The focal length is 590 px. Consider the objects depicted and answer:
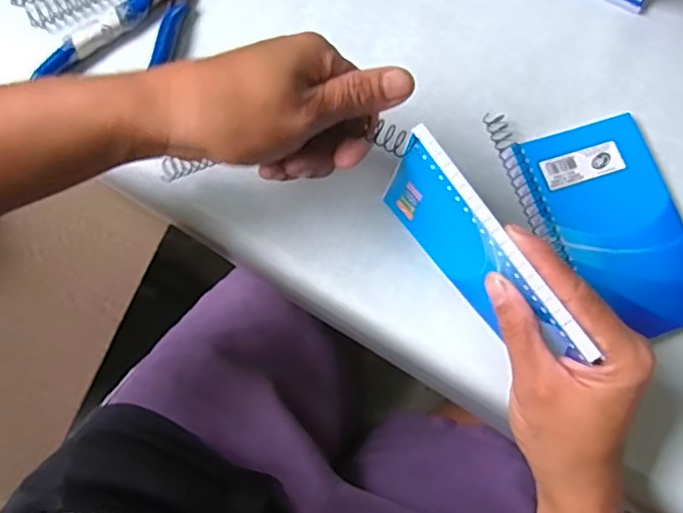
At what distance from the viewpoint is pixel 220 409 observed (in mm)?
425

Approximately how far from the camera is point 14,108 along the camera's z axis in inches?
9.66

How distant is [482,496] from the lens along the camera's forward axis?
0.437 m

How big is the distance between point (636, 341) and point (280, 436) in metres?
0.253

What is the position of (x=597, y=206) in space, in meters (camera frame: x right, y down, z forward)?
(0.150, -0.029, 0.348)

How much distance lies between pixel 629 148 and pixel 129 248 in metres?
0.420

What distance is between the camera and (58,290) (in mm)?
510

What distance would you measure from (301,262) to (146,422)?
18.1 cm

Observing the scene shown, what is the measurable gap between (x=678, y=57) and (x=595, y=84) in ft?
0.196

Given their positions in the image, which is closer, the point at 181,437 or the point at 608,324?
the point at 608,324

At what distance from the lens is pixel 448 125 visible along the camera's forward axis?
0.365 m

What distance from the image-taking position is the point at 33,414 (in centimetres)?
50.3

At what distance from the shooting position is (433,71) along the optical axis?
37.6cm

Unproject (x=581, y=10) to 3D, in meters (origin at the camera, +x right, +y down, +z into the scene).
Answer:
(0.157, -0.161, 0.388)

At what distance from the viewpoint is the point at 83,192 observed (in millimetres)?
517

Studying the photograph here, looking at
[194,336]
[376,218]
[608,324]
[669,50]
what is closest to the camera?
[608,324]

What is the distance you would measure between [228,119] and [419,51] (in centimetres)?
17.9

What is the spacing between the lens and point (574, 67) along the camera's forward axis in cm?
37.8

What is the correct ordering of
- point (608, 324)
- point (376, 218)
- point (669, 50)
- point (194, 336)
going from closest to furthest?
1. point (608, 324)
2. point (376, 218)
3. point (669, 50)
4. point (194, 336)

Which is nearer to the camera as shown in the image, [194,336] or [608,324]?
[608,324]

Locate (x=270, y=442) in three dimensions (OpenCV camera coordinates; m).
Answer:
(-0.050, 0.131, 0.416)

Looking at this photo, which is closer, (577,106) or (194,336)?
(577,106)

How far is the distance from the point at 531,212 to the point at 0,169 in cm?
27.4
